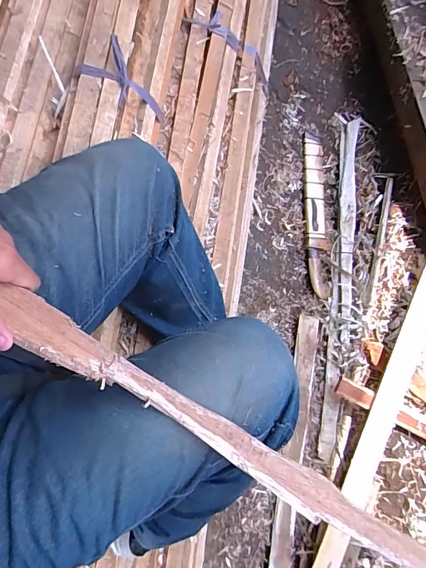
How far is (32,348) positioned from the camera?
300mm

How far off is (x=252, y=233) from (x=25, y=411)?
2.443ft

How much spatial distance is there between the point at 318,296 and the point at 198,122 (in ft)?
1.839

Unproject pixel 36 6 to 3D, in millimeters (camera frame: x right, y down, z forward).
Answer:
(-301, -475, 652)

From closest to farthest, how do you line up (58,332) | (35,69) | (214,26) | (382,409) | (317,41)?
1. (58,332)
2. (35,69)
3. (214,26)
4. (382,409)
5. (317,41)

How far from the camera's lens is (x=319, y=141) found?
1.127 m

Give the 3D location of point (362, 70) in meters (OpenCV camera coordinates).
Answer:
(0.466, -0.668, 1.192)

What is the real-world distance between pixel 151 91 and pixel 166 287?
0.347 metres

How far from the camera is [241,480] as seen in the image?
15.75 inches

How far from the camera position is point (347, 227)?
3.479 feet

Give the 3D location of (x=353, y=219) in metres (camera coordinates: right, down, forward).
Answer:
(0.391, -0.180, 1.065)

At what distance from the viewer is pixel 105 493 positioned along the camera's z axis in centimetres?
31.5

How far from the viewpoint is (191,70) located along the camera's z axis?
0.745 metres

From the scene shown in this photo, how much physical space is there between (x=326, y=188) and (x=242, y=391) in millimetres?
920

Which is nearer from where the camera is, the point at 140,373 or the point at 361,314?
the point at 140,373

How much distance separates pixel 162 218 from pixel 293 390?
0.845 ft

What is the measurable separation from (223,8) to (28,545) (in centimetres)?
91.5

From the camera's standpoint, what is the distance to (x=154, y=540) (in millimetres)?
552

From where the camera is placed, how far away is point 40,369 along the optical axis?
1.355 ft

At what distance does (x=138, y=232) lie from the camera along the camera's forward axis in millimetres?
467

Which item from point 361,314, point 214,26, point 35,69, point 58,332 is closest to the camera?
point 58,332

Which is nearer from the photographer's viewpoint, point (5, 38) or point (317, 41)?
point (5, 38)
